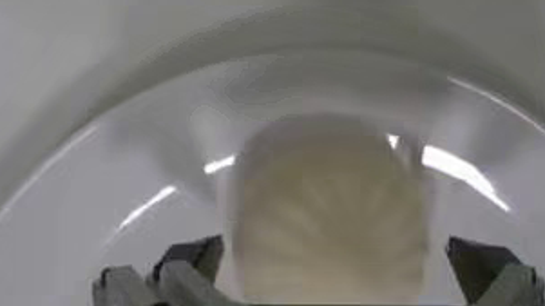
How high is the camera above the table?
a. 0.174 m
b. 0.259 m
b

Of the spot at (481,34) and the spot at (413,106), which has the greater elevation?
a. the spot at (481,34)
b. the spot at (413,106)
b

